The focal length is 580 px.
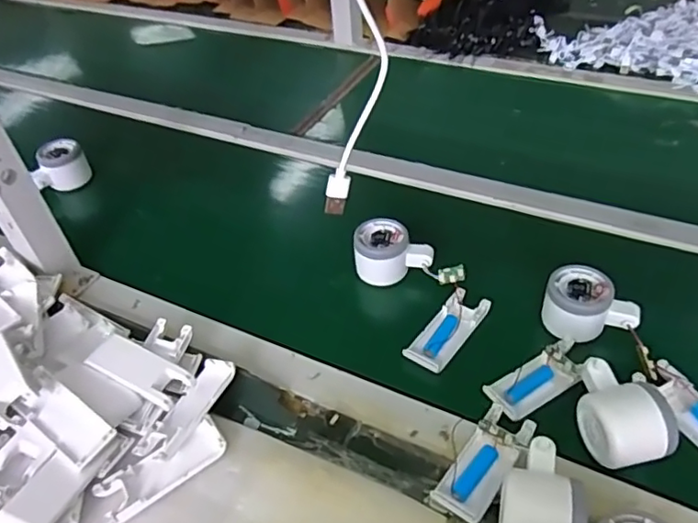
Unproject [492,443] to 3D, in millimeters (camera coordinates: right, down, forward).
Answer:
(116, 147, 467)

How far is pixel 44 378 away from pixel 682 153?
0.81 meters

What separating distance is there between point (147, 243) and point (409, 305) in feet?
1.15

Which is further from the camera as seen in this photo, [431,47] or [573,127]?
[431,47]

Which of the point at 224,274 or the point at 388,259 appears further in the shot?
the point at 224,274

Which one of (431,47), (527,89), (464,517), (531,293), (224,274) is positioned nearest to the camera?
(464,517)

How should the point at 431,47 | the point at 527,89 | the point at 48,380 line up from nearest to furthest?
the point at 48,380, the point at 527,89, the point at 431,47

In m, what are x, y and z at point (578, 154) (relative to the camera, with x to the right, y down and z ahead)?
(0.328, -0.153, 0.830)

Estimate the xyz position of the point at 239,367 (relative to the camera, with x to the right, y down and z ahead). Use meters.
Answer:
(-0.101, 0.098, 0.534)

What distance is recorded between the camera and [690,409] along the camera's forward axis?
19.20 inches

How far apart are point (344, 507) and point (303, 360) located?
0.504 feet

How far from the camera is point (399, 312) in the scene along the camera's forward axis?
0.66 meters

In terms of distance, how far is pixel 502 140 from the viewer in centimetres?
83.6

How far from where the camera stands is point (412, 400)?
1.696 ft

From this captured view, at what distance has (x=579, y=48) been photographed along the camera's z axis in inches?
38.11

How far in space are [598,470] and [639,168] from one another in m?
0.51

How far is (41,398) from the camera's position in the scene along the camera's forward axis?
0.49m

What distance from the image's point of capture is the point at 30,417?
1.604ft

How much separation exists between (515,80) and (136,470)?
0.77m

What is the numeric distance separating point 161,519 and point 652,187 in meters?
0.74

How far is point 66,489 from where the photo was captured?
0.45m

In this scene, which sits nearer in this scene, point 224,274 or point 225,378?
point 225,378

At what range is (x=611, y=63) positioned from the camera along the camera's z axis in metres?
0.93
